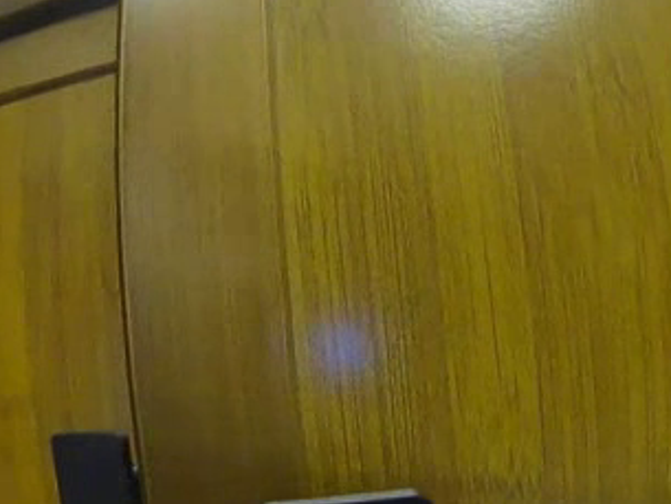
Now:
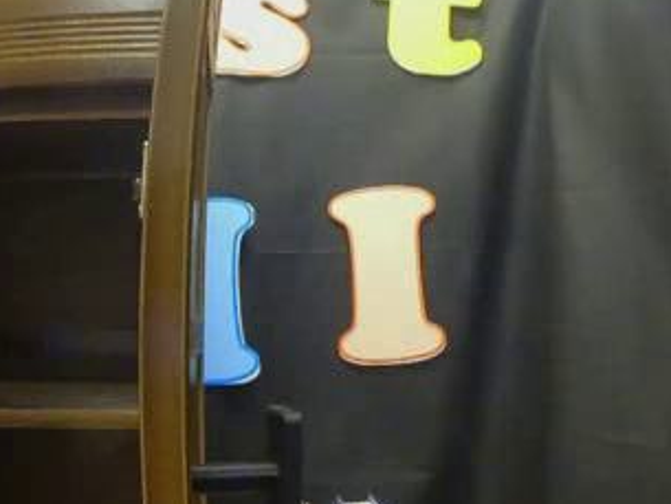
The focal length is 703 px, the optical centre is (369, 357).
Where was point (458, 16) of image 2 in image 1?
out of view
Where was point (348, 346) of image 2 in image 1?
out of view
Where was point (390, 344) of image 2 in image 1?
out of view
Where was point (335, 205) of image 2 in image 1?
out of view
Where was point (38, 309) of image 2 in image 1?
hidden
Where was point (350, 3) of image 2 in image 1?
out of view
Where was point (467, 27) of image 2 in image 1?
out of view
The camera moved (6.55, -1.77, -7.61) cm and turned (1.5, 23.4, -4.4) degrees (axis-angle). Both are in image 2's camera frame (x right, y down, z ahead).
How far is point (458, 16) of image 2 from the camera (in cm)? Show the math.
Match in image 1: out of view, so can't triangulate
Depth: about 119.5 cm
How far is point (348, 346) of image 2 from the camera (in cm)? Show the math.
Match in image 1: out of view, so can't triangulate
Depth: about 118.4 cm
